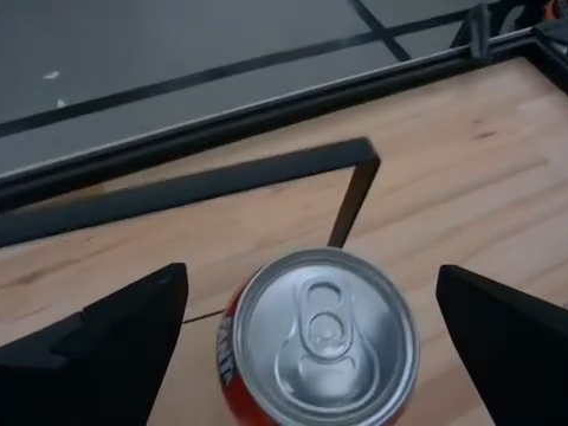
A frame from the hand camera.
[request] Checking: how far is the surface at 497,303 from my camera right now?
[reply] 8.2 centimeters.
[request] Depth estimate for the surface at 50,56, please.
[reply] I'd say 154.9 centimeters.
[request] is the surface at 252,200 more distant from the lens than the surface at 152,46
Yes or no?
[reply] no
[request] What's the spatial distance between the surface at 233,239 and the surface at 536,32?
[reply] approx 43.6 centimeters
